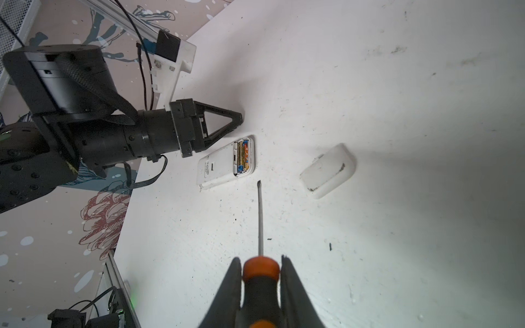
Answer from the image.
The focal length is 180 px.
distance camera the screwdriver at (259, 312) Roughly 6.7cm
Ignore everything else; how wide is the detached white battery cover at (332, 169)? Roughly 3.2cm
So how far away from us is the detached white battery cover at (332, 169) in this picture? Roughly 17.8cm
